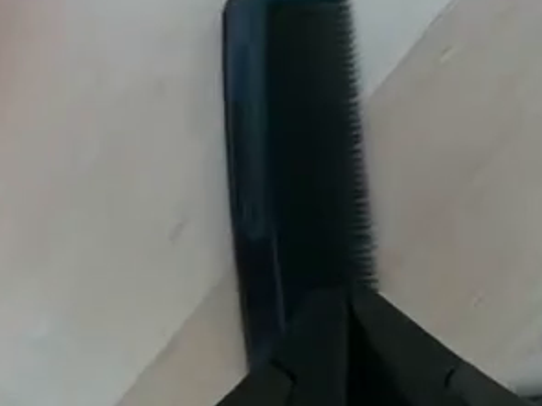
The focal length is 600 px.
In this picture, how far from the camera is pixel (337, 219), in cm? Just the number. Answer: 13.0
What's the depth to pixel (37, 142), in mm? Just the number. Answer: 133
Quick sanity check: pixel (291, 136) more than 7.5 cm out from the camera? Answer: Yes
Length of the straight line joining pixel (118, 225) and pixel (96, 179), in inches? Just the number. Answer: 0.4
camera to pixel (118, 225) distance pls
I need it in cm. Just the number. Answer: 13.5
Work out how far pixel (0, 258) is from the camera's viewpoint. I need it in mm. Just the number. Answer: 136
